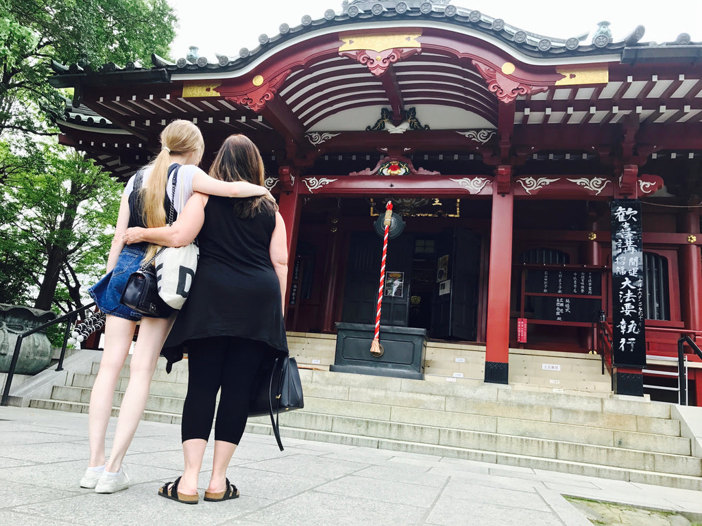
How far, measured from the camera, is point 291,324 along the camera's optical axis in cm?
1124

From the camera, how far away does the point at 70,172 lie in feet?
44.1

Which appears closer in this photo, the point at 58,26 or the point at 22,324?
the point at 22,324

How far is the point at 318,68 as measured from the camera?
734 cm

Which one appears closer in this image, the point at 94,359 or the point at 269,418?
the point at 269,418

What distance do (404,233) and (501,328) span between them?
408 cm

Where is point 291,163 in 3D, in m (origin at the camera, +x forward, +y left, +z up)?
(8.43, 0.98, 1.64)

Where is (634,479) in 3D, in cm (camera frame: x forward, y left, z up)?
(456, -253, -194)

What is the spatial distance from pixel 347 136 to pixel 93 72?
12.5 feet

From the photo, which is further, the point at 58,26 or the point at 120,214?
the point at 58,26

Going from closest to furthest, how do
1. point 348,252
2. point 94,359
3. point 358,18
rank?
point 358,18
point 94,359
point 348,252

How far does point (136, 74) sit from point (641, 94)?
668cm

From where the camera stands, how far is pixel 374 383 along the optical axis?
6496 millimetres

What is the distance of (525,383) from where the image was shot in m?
8.21

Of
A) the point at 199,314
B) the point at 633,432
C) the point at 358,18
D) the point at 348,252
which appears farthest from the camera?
the point at 348,252

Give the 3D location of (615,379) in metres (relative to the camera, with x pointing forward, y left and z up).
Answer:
(6.75, -3.49, -1.53)

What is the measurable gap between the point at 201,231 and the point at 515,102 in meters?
5.90

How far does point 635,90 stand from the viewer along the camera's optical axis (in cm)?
635

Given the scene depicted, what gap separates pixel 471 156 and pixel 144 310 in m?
7.04

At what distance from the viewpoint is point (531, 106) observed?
22.7 ft

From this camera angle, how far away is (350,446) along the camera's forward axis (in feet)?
16.3

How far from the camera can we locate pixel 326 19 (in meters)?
6.61

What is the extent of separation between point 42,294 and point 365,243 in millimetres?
9333
